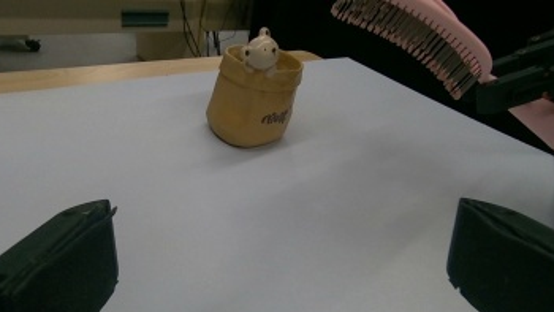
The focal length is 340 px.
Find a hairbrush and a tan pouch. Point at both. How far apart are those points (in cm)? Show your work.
Hairbrush: at (415, 40), depth ≈ 23.5 cm
Tan pouch: at (254, 98), depth ≈ 30.2 cm
Offset in the image plane ≈ 11.2 cm
Depth offset = 30.2 − 23.5 = 6.7 cm
Distance = √(offset in the image plane² + depth offset²) = √(11.2² + 6.7²) = 13.1 cm
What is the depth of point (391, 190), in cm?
32.9
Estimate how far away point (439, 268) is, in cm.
25.7
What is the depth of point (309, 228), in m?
0.264
